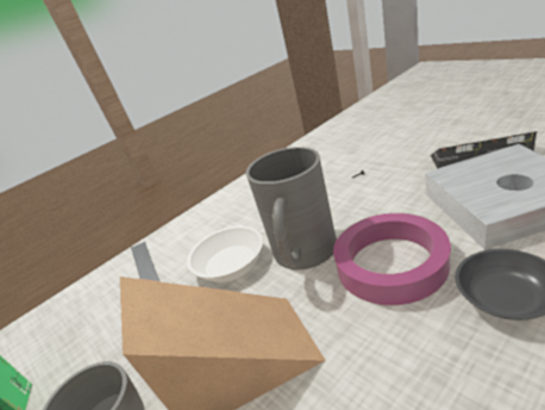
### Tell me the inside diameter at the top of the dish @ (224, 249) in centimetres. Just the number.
7.9

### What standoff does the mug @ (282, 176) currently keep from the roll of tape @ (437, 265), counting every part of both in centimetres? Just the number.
0.9

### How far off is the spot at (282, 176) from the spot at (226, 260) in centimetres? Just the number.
11.4

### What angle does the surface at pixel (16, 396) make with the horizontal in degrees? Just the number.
90

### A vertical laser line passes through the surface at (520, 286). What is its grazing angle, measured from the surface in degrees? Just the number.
89

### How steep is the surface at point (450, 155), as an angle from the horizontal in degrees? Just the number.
90

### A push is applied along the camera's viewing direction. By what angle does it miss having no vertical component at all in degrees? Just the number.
30

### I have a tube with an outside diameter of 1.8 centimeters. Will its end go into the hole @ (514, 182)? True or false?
true

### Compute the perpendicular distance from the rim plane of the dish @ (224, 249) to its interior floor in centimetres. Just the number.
1.8

